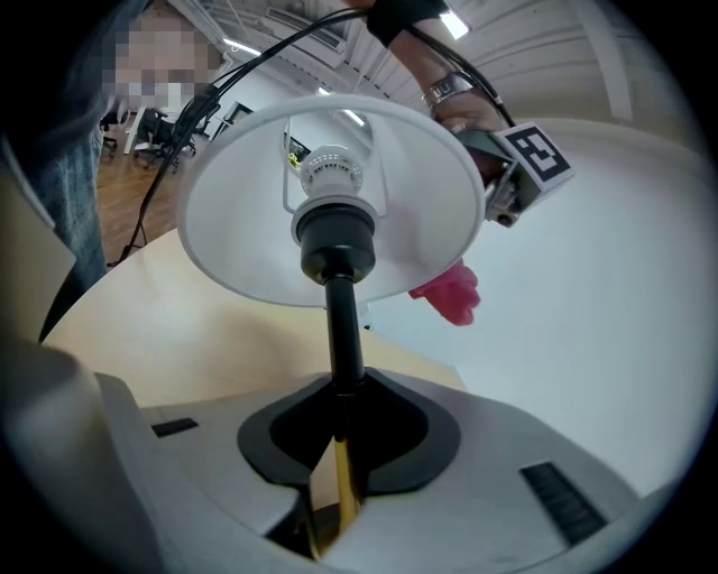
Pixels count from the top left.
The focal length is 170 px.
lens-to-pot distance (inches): not in view
